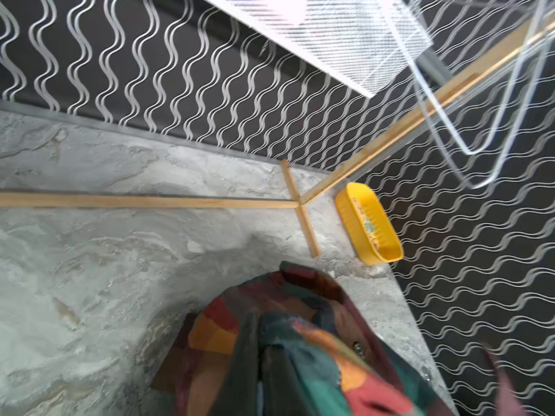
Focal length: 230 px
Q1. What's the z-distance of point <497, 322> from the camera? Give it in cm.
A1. 63.4 centimeters.

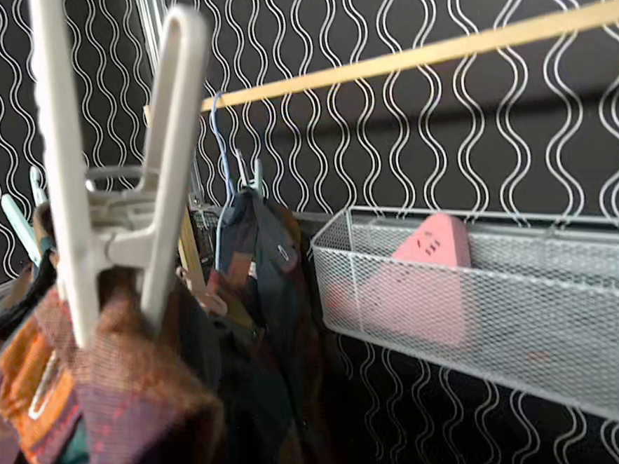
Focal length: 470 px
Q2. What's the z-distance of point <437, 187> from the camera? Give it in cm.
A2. 64.9 centimeters.

